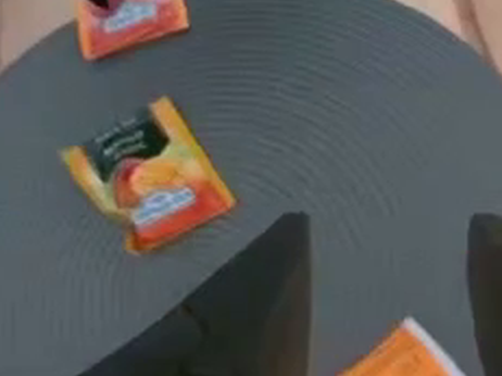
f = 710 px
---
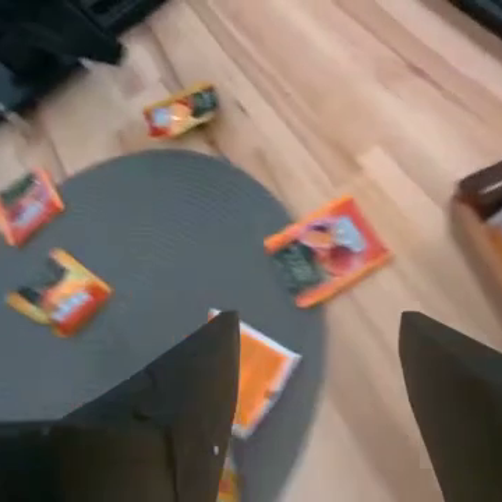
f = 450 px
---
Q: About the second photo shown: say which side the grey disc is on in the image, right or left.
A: left
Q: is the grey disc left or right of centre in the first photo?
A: right
